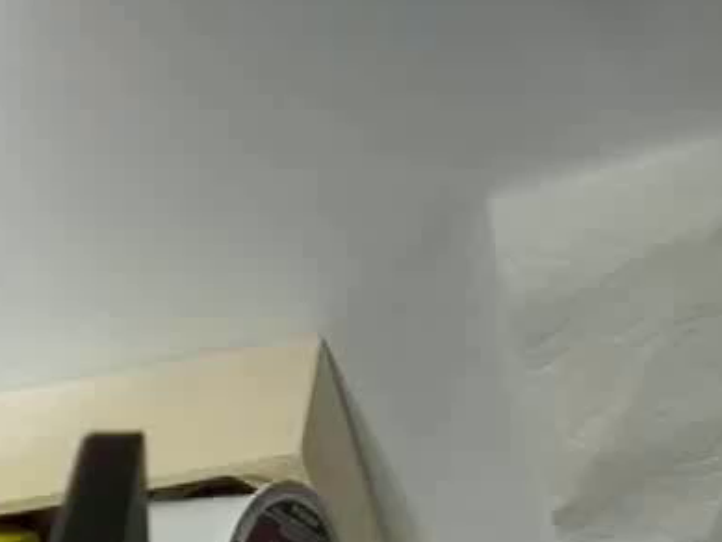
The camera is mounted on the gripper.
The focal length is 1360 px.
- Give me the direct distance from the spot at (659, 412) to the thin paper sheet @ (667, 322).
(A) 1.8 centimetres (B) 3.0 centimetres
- (B) 3.0 centimetres
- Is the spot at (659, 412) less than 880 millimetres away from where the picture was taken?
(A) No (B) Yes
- (B) Yes
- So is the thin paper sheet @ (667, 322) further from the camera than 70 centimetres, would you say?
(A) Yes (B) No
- (B) No
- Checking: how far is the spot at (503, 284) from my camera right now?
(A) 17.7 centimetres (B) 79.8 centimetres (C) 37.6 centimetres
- (C) 37.6 centimetres
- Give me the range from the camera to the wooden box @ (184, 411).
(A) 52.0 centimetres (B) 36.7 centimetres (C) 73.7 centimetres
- (B) 36.7 centimetres
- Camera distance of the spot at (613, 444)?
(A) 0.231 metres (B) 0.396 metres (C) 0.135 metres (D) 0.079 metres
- (B) 0.396 metres
